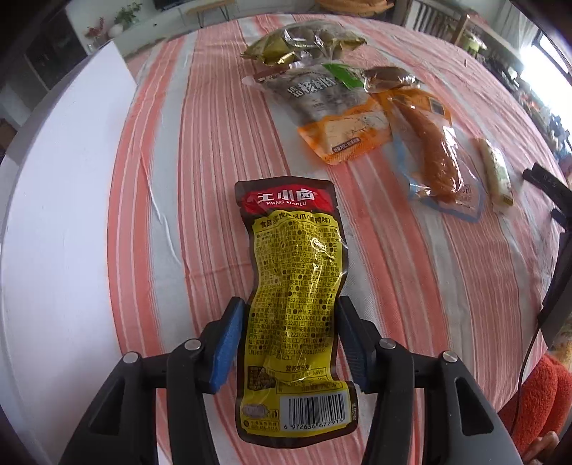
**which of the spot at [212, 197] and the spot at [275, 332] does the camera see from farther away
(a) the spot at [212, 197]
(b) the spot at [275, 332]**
a

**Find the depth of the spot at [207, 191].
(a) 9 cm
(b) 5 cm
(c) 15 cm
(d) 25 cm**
c

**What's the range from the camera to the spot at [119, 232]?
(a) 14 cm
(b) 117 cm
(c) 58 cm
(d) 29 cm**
a

